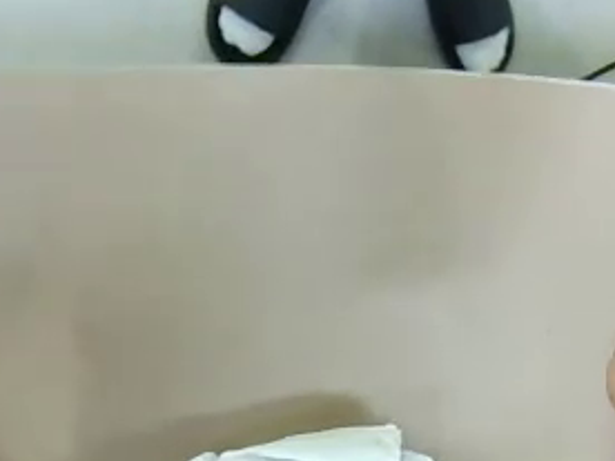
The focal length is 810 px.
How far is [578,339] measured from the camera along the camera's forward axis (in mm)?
166

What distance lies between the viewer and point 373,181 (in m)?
0.152

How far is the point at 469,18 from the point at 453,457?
0.823 meters

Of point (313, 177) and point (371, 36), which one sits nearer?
point (313, 177)

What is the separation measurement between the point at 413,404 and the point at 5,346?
0.080m

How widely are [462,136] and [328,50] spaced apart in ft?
2.711

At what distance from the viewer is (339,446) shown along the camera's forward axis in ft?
0.446

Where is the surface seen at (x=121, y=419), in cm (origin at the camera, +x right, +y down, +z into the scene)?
(-3.5, 3.5, 14.5)

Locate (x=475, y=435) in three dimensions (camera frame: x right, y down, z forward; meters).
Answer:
(0.036, 0.042, 0.163)

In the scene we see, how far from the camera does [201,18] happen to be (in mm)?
1004

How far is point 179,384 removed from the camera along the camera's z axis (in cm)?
14.7

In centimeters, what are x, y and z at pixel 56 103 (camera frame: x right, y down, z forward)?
(-4.3, -2.3, 13.8)

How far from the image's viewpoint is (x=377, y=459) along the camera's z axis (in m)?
0.135

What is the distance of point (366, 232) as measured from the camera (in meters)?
0.153

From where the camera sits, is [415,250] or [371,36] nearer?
[415,250]

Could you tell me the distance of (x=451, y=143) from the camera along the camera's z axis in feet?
0.508

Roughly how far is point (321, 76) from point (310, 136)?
1.1 centimetres

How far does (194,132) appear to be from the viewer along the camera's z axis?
0.143 metres

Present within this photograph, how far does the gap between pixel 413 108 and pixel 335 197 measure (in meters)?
0.023
